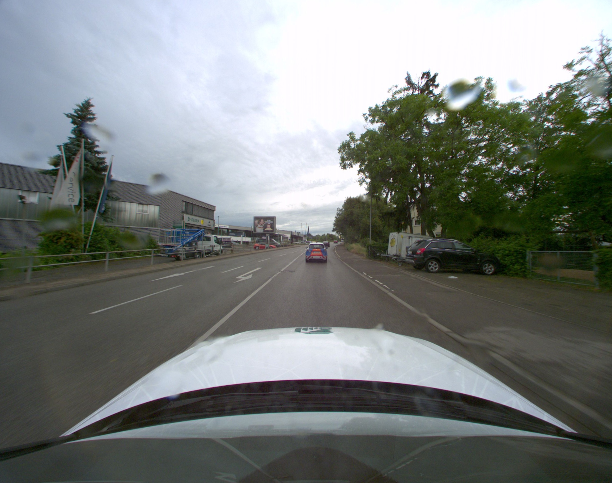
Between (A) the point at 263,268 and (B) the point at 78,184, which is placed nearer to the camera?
(A) the point at 263,268

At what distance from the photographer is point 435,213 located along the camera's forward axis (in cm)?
1978

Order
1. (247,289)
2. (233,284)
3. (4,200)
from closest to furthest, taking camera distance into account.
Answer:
(247,289), (233,284), (4,200)

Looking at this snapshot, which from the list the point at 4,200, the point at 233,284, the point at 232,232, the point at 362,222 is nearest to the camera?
the point at 233,284

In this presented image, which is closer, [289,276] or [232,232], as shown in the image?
[289,276]

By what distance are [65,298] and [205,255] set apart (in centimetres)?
1229

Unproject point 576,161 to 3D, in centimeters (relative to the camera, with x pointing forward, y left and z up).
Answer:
(984, -1146, 333)

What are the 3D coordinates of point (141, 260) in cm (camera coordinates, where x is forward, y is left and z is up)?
(1746, 1284, -153)

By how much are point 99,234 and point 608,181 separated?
1146 inches

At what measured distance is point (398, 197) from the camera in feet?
59.2

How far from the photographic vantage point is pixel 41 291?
677cm

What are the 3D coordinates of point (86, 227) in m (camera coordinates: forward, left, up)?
(15.71, 15.37, 0.84)

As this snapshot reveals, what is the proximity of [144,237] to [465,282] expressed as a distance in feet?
86.0

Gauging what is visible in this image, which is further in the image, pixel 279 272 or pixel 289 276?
pixel 279 272

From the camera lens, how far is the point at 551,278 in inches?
376

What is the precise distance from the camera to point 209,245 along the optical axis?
18598mm

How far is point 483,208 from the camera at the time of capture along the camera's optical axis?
17.5 meters

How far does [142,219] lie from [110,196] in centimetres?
471

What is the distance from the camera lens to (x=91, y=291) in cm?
680

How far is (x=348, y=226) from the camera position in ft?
145

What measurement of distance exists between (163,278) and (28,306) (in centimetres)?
396

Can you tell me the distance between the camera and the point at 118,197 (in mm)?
19188

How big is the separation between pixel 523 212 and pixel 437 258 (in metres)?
6.21
